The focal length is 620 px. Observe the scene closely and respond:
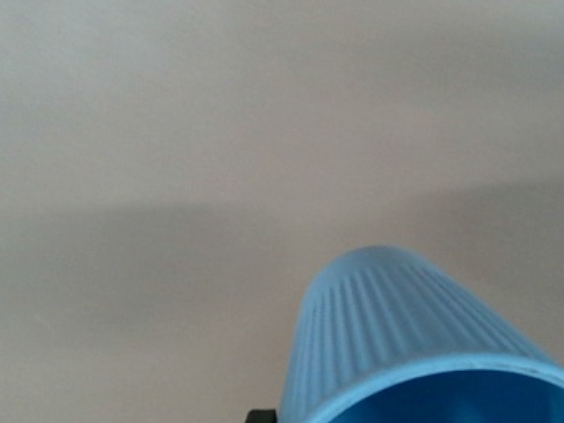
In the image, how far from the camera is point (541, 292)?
34.8 cm

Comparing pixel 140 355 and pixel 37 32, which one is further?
pixel 140 355

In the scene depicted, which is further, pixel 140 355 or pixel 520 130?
pixel 140 355

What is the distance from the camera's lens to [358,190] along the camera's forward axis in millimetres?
335

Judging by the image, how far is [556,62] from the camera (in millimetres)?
313

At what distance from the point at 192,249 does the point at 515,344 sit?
0.756 feet

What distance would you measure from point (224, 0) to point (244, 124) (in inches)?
2.43

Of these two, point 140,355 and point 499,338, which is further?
point 140,355

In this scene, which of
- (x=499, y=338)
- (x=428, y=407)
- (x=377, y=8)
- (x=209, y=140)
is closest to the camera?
(x=499, y=338)

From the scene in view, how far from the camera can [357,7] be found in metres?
0.31

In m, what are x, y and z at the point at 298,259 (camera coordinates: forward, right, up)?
(0.347, 0.010, -0.027)

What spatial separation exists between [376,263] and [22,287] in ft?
0.71

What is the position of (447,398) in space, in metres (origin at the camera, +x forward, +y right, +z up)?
(0.224, 0.062, -0.070)

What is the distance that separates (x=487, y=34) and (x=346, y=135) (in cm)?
8.8

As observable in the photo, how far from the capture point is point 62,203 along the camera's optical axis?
0.34 metres

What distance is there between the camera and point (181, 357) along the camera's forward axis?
1.201 ft

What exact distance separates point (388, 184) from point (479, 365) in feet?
0.70

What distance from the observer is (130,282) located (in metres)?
0.35

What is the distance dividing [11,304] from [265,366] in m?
0.15

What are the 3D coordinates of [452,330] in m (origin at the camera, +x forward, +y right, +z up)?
(0.143, 0.041, -0.028)

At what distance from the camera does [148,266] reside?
351 mm

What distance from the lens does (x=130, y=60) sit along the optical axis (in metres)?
0.32

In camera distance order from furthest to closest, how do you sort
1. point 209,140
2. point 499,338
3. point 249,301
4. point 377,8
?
point 249,301, point 209,140, point 377,8, point 499,338
